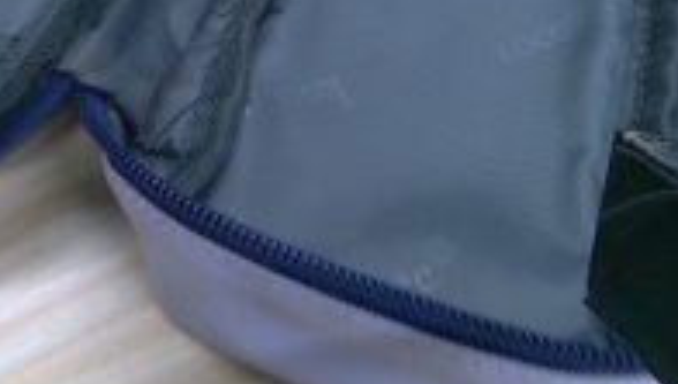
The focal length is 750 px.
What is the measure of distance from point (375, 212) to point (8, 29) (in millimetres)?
84

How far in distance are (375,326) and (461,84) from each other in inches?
3.07

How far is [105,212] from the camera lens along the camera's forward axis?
0.517ft

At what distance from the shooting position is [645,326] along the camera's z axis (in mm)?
96

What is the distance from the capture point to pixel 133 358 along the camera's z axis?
149 millimetres

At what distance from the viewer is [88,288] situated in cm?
15.1

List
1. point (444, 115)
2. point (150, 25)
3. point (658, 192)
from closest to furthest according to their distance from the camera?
1. point (658, 192)
2. point (150, 25)
3. point (444, 115)

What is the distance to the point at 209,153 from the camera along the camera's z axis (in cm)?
16.1

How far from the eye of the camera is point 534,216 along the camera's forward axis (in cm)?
17.2

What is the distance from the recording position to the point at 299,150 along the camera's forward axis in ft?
0.552

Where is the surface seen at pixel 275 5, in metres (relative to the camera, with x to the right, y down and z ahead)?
(-0.016, -0.046, 0.181)

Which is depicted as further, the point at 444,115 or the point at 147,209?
the point at 444,115

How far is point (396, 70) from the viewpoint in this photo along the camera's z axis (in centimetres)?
18.1

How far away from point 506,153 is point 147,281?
0.277 feet

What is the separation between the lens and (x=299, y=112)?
172 mm

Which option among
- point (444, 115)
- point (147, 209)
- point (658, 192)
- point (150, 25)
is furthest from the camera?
point (444, 115)

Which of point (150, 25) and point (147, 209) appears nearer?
point (147, 209)

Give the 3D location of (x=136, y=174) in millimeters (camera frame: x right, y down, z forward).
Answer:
(-36, -3, 130)

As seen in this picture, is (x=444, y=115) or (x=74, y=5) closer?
(x=74, y=5)

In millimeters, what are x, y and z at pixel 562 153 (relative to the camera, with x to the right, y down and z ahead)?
(49, -9, 179)

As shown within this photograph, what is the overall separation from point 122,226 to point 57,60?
0.040 meters

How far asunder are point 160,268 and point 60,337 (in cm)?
2.7

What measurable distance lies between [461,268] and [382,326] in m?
0.044
